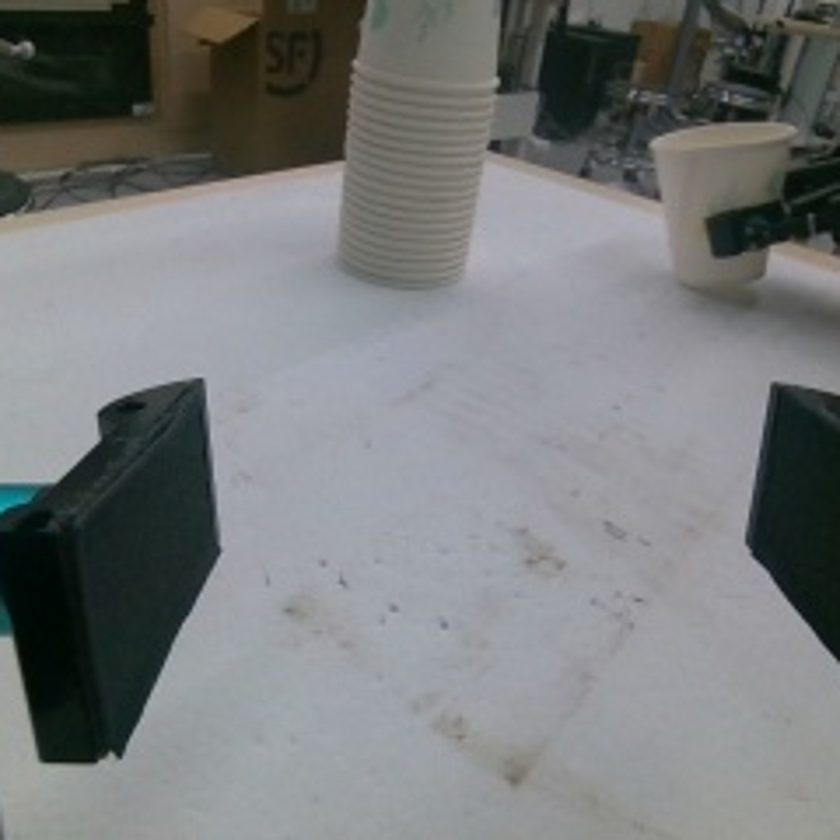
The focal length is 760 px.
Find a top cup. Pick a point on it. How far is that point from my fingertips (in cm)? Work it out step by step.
Where the fingertips would meet: pixel (481, 469), depth ≈ 11.4 cm
Top cup: pixel (428, 40), depth ≈ 33.9 cm
Ahead = object depth − fingertip depth = 33.9 − 11.4 = 22.5 cm
Right of the fingertips ≈ -0.4 cm
Down from the fingertips ≈ -17.7 cm
Straight-line distance = √(ahead² + right² + down²) = √(22.5² + (-0.4)² + (-17.7)²) = 28.6 cm
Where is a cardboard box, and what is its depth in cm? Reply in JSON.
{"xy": [285, 43], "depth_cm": 244.4}
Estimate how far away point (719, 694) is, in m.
0.196
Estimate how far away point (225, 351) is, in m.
0.317
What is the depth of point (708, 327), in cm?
40.6
